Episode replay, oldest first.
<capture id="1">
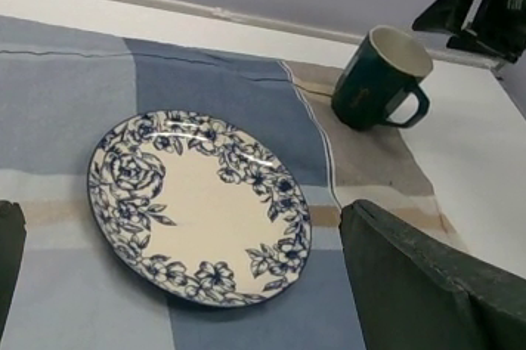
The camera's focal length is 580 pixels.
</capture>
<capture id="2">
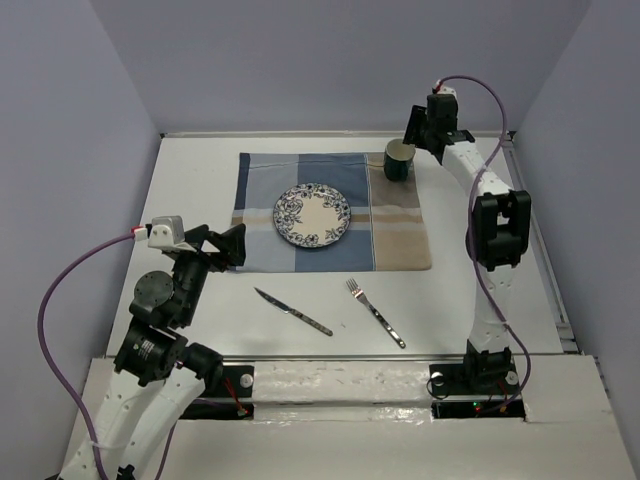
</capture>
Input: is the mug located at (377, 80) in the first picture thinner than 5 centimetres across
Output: nope
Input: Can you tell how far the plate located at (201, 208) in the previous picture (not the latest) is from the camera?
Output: around 53.6 centimetres
